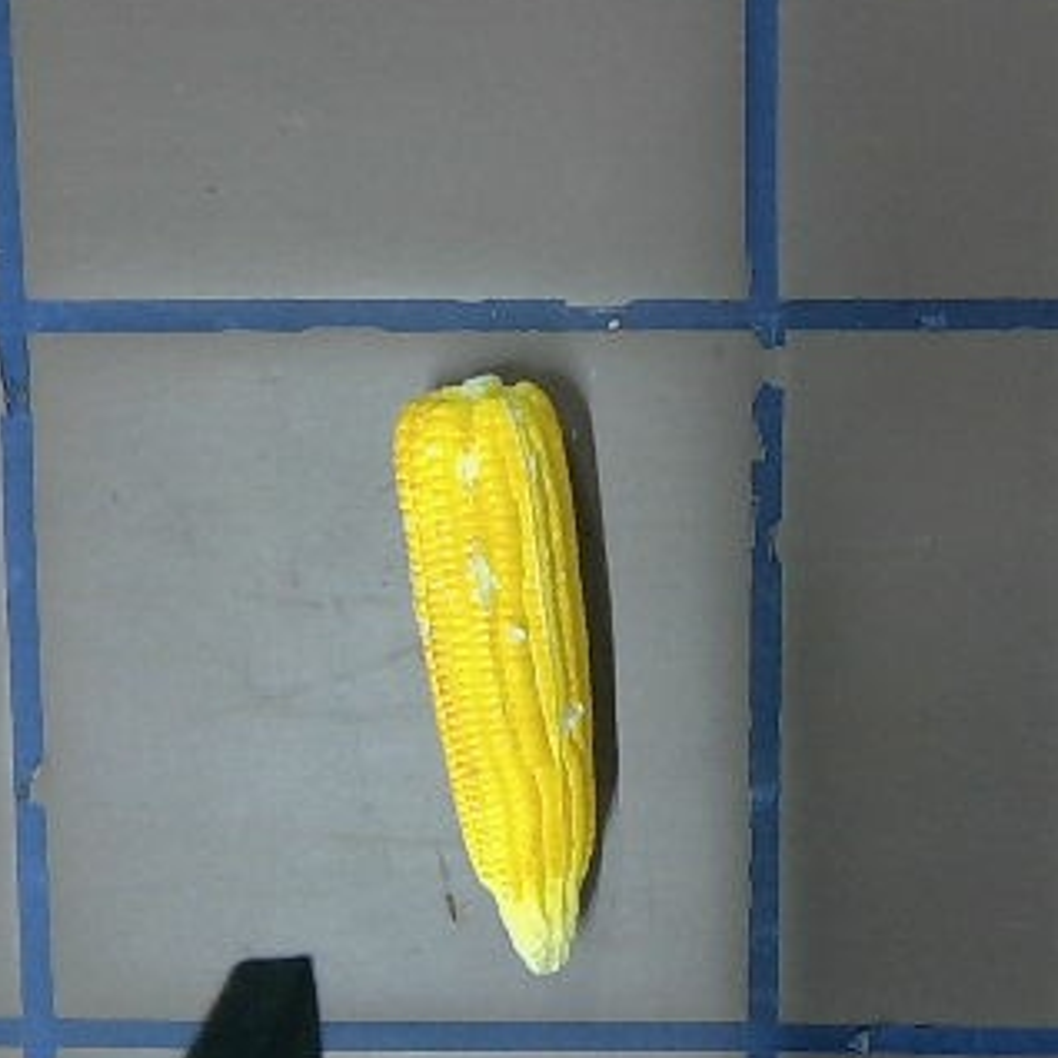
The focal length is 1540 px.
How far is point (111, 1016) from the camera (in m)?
0.52
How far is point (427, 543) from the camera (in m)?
0.46
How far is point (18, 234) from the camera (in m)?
0.49
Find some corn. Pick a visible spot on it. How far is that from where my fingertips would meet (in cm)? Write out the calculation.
Where the fingertips would meet: pixel (777, 988), depth ≈ 16.0 cm
Corn: pixel (484, 460), depth ≈ 44.8 cm
Ahead = object depth - fingertip depth = 44.8 - 16.0 = 28.8 cm
Right of the fingertips ≈ -6.3 cm
Down from the fingertips ≈ -5.0 cm
Straight-line distance = √(ahead² + right² + down²) = √(28.8² + (-6.3)² + (-5.0)²) = 29.9 cm
